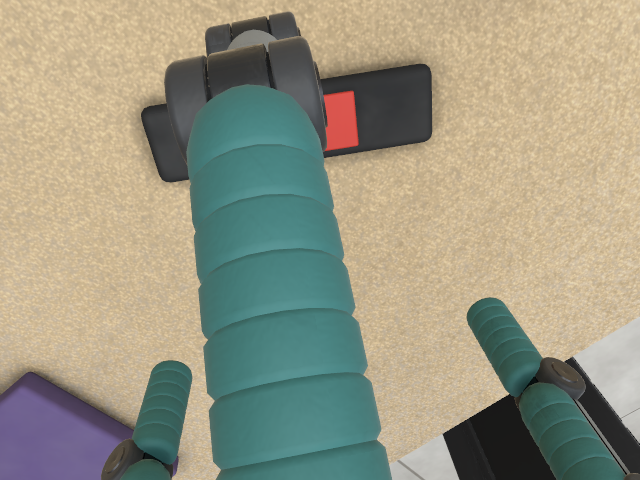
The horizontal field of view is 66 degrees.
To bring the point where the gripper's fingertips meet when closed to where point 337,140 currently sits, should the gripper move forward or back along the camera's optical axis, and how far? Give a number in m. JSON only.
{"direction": "forward", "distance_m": 0.134}

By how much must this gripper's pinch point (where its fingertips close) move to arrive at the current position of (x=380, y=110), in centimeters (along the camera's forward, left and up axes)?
(13.0, -4.0, 9.0)

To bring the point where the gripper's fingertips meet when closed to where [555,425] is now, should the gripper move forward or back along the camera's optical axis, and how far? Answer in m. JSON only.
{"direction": "back", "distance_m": 0.036}

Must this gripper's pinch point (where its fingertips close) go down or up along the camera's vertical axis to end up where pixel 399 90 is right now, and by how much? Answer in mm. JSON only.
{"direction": "up", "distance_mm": 100}

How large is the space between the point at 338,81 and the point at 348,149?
0.141 feet

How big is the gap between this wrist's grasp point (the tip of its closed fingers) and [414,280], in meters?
0.231

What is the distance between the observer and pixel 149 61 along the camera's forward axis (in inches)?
11.50

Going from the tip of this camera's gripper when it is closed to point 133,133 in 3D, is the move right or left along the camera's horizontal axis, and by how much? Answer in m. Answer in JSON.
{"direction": "left", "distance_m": 0.115}

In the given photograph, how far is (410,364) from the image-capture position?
438 millimetres

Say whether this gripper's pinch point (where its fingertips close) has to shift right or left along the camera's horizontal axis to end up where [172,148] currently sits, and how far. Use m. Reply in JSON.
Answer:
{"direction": "left", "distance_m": 0.088}

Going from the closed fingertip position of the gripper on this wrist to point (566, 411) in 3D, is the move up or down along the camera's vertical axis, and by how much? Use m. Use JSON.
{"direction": "down", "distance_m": 0.040}

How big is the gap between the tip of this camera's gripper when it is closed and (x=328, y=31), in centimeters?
17.8

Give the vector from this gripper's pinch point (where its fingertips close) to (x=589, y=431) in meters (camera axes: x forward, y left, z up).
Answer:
(-0.039, -0.077, -0.043)

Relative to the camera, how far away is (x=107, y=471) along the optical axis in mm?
155

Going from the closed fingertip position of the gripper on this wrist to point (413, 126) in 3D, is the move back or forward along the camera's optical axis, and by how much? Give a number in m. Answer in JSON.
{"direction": "forward", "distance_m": 0.137}

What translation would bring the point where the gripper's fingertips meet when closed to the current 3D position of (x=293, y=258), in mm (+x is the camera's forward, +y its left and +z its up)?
(-130, 0, 8)

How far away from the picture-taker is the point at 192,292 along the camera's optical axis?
377 mm

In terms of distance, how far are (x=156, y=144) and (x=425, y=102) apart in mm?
168

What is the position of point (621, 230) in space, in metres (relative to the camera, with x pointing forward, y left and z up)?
(0.387, -0.236, 0.007)
